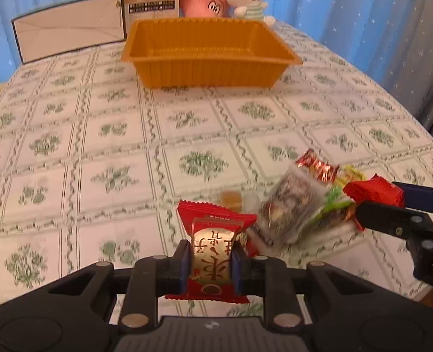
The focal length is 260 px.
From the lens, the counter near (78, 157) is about 283 mm away.
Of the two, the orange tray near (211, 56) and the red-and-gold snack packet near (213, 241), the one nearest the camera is the red-and-gold snack packet.
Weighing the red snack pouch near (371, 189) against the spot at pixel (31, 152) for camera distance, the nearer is the red snack pouch near (371, 189).
